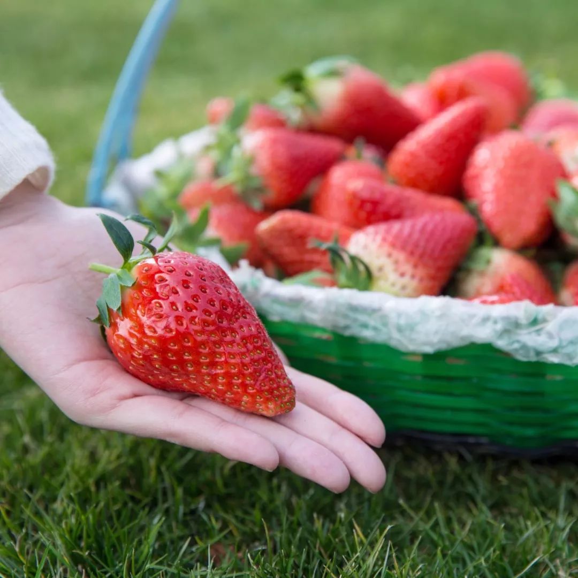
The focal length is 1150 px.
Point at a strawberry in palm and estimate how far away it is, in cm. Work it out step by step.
Position in the image: (188, 327)
Edges: (101, 218), (288, 411)
Size in pixels = sqrt((288 - 101)^2 + (411 - 218)^2) = 269 px
Actual size ≈ 8.3 cm
Distance from the camera = focal length * actual size / size in pixels = 1150 * 8.3 / 269 = 35.5 cm
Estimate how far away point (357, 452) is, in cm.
35.8
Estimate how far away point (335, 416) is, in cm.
37.6
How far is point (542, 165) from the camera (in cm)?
47.2
